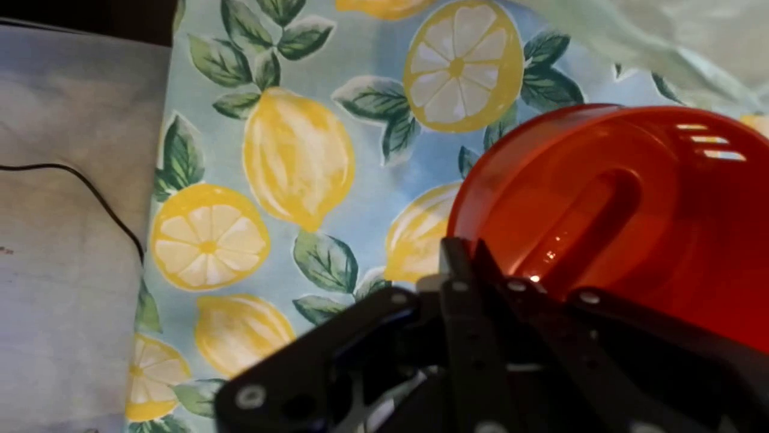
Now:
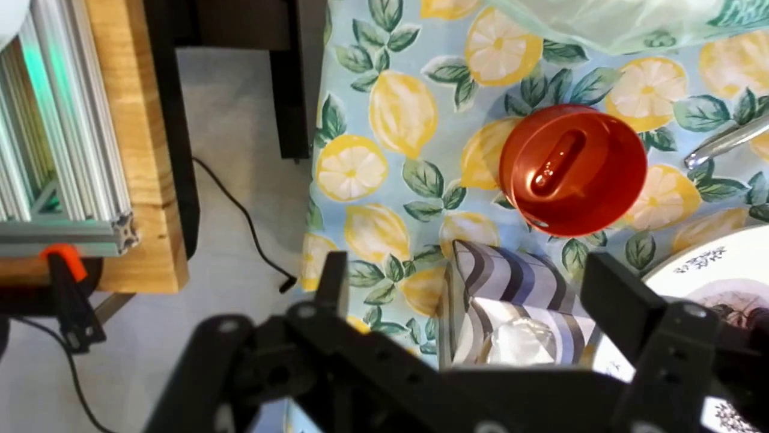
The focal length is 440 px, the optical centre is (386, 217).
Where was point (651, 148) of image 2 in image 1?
hidden
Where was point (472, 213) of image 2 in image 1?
hidden
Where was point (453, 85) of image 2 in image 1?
[381, 124]
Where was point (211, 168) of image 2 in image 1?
[95, 187]
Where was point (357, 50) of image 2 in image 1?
[226, 49]
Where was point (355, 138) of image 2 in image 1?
[219, 190]
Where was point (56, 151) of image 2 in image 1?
out of view
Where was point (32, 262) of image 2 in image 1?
out of view
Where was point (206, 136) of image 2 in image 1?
[92, 147]
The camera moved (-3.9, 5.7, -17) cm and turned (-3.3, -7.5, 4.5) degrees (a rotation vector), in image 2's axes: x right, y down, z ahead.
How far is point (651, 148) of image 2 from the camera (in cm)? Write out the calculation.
Same point in image 1: hidden, so can't triangulate
Depth by eye ≈ 45.7 cm
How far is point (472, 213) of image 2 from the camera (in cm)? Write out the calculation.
Same point in image 1: hidden, so can't triangulate
Depth by eye ≈ 48.6 cm
